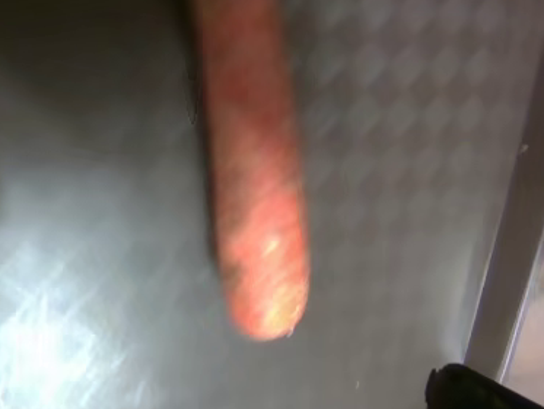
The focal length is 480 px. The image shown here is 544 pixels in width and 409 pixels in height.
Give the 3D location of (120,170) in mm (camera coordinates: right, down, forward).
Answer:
(-45, -10, 137)

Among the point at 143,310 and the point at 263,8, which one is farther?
the point at 143,310

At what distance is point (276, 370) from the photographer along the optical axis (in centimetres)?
19.3

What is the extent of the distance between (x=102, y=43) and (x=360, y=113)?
0.304 ft

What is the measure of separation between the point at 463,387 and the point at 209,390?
0.375ft

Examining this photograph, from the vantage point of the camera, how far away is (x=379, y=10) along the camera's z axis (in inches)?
6.55

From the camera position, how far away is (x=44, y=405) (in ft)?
0.479

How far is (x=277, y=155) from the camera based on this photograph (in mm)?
134

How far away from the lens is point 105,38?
12.5cm

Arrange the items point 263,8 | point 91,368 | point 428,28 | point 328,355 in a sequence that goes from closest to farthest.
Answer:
point 263,8 < point 91,368 < point 428,28 < point 328,355

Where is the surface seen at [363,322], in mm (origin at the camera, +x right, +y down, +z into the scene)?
(39, 51, 210)

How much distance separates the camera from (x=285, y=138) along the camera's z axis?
0.445 ft

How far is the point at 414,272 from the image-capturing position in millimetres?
216

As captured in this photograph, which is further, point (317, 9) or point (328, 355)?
point (328, 355)

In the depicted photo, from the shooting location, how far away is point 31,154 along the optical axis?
0.123 m

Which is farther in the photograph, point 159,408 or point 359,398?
point 359,398

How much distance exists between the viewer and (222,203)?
137 millimetres

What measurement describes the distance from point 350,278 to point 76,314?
109 mm

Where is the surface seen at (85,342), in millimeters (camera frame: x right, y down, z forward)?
(-61, 45, 147)

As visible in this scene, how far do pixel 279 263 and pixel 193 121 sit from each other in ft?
0.165

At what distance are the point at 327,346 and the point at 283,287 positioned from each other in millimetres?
71

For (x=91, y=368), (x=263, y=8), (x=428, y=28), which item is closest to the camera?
(x=263, y=8)

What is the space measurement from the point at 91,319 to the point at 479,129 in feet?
0.555
